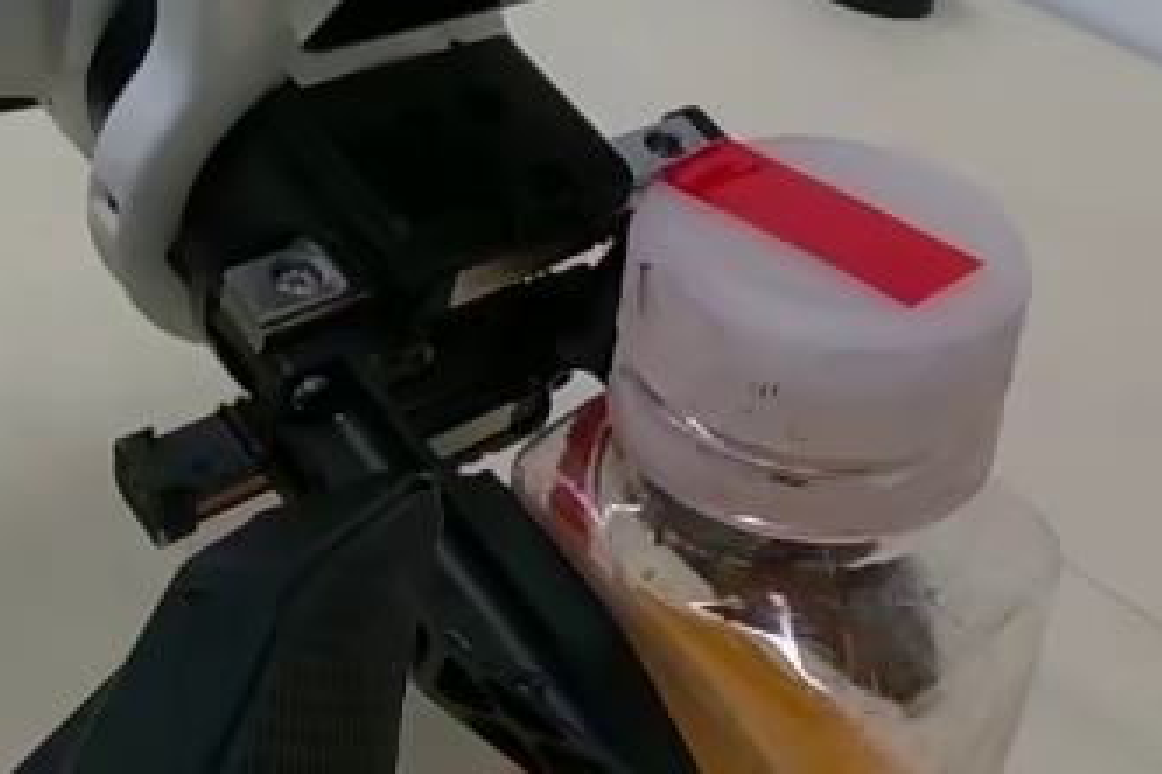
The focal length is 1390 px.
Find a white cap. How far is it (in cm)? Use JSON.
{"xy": [799, 401], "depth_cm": 13.2}
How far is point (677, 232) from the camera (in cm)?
14.0
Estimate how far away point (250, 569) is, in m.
0.078
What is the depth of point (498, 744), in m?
0.163
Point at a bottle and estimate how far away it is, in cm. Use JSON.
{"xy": [775, 495], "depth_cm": 13.9}
